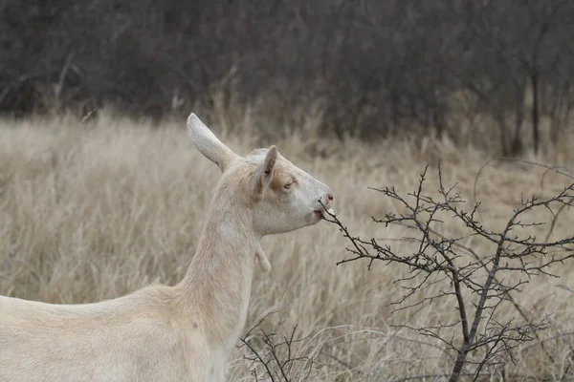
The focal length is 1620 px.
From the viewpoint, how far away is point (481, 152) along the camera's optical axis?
2125 cm

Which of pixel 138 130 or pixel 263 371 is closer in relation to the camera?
pixel 263 371

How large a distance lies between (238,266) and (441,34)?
19091mm

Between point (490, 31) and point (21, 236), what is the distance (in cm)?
1468

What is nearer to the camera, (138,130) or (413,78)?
(138,130)

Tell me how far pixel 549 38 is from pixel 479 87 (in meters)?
1.32

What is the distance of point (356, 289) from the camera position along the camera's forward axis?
9687 mm

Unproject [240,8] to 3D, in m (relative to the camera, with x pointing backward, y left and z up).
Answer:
(-27.97, 0.80, 3.17)

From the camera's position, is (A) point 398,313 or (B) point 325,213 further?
(A) point 398,313

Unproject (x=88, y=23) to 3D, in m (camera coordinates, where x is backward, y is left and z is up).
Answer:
(-26.72, 3.28, 2.77)

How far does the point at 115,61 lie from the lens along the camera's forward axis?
26.9 metres

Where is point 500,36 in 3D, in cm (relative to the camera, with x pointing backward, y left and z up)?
(-2312, -306, 221)

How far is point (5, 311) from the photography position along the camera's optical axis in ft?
16.0

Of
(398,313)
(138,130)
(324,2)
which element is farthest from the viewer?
(324,2)

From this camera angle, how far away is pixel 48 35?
25.9 meters

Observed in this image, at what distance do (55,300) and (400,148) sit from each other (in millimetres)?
13242

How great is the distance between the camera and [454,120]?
2328 cm

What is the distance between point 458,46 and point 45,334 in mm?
19853

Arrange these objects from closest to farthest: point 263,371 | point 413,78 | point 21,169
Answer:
point 263,371 < point 21,169 < point 413,78

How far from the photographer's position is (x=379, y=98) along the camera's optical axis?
78.7ft

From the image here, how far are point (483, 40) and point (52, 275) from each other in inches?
593

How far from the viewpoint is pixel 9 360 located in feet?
15.1

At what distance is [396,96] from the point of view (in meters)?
23.9
